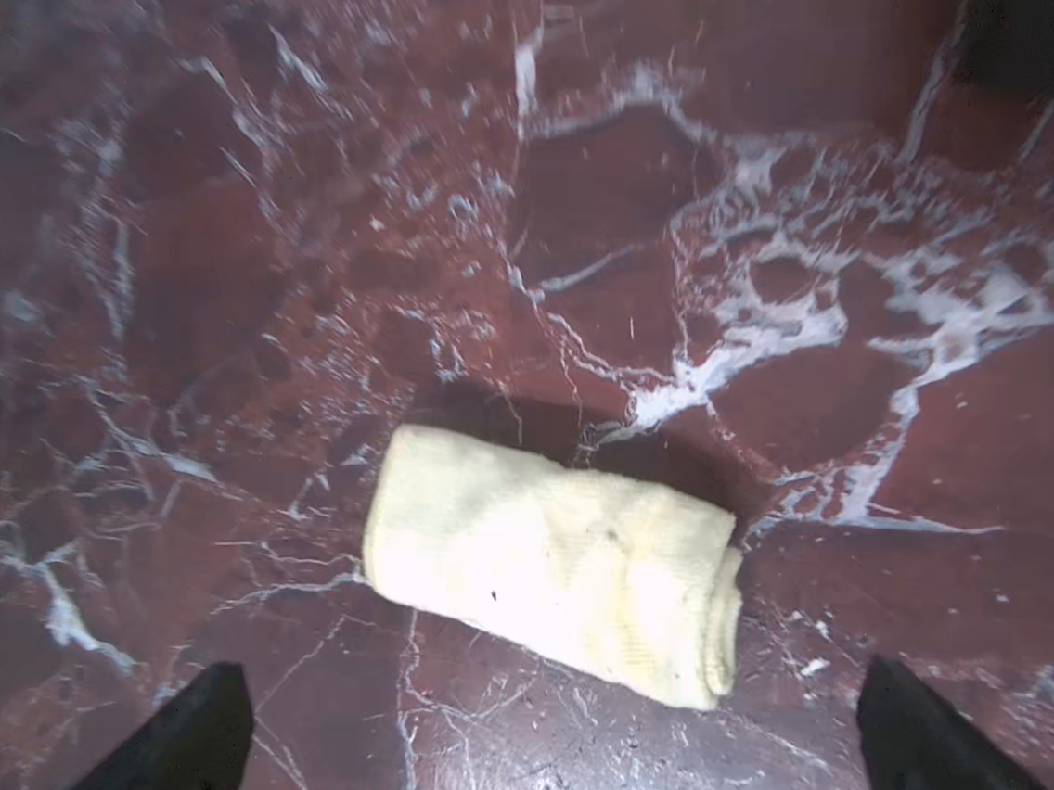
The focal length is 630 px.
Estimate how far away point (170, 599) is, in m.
0.338
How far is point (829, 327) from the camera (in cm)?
26.1
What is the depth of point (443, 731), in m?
0.285
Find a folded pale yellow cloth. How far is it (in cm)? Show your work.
Position in the image: (553, 561)
Edge pixels: (377, 485), (737, 622)
Apparent size = sqrt((737 - 377)^2 + (622 - 485)^2) = 385 px
Physical size: about 14.4 cm
Distance = focal length * physical size / apparent size = 630 * 14.4 / 385 = 23.6 cm
